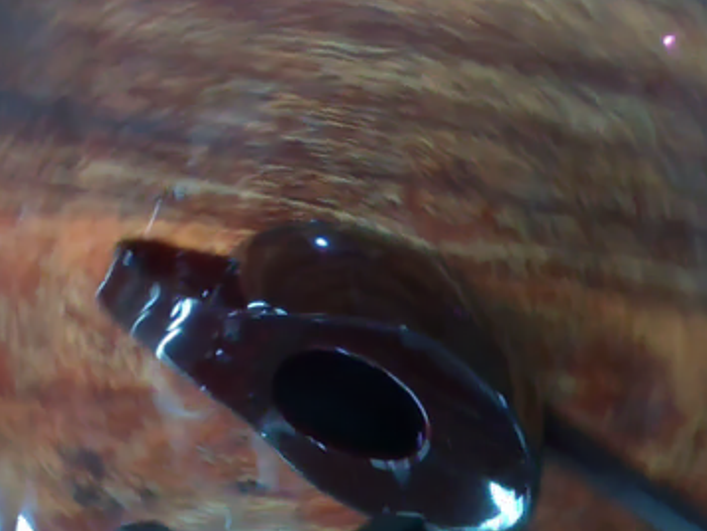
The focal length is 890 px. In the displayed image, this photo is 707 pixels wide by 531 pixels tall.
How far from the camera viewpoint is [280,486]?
19.26 inches

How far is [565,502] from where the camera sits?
1.652 ft

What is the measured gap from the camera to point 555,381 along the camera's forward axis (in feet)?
1.608

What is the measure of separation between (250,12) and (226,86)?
3.7 cm

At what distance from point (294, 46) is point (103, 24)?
0.095 metres

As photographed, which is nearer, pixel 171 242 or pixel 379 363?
pixel 379 363

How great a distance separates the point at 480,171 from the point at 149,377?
0.205 m

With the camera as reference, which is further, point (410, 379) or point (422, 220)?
point (422, 220)

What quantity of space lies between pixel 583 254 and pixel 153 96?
9.31 inches

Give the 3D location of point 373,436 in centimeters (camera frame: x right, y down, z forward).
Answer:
(0.8, 6.6, 34.4)

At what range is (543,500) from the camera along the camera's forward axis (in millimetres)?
502

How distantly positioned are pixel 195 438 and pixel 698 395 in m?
0.272

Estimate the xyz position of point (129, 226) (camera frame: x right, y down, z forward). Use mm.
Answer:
(-116, -20, 456)

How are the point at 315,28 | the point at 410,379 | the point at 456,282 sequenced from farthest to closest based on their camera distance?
1. the point at 456,282
2. the point at 315,28
3. the point at 410,379

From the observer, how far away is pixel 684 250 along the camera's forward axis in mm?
483

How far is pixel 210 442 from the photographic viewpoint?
18.95 inches

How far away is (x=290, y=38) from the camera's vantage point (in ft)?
1.465

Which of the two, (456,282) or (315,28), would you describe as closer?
(315,28)

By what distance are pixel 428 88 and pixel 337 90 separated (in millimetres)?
46

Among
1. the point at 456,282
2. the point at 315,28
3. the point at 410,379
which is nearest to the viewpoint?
the point at 410,379

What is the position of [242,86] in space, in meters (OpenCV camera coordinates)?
(-0.056, -0.090, 0.449)

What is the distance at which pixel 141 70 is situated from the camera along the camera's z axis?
443 mm

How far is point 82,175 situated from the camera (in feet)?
1.476
